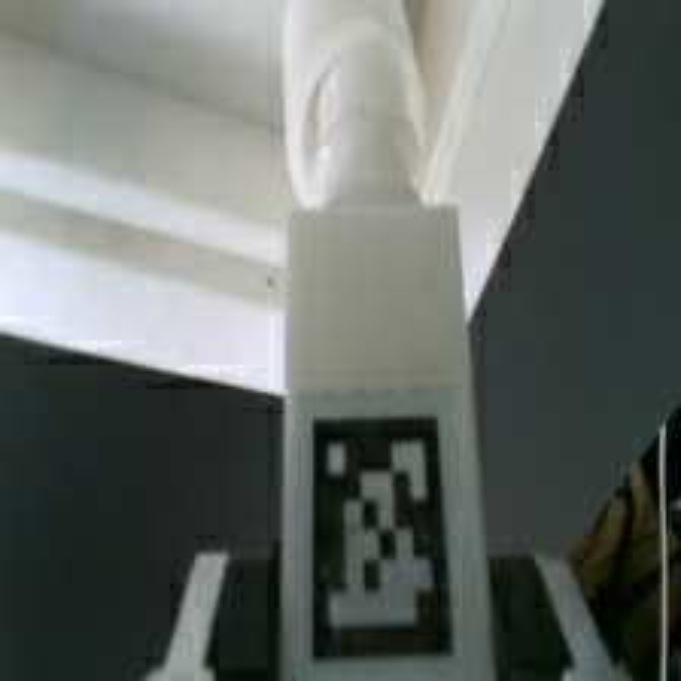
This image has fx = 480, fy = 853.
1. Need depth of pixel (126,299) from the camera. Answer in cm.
Approximately 12.8 centimetres
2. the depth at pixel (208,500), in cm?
Approximately 21.7 centimetres
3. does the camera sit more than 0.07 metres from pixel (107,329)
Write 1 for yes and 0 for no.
1
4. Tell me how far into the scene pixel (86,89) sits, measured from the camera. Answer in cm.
Approximately 12.6 centimetres
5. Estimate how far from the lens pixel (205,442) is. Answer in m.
Approximately 0.201 metres
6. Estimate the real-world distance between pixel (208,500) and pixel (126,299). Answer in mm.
Approximately 102 millimetres
